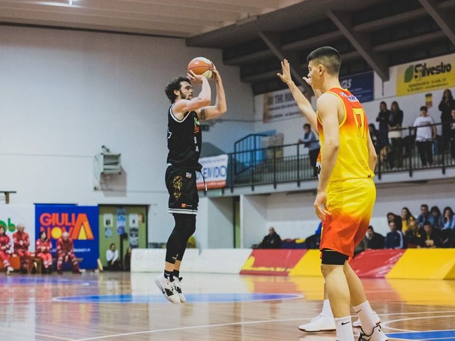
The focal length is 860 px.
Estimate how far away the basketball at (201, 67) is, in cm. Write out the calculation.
Opposite edges: (188, 64), (212, 73)
Real span ≈ 26.5 cm
Apparent span = √((212 - 188)² + (73 - 64)²) = 26 px
Depth = focal length × real span / apparent span = 860 × 26.5 / 26 = 876.5 cm
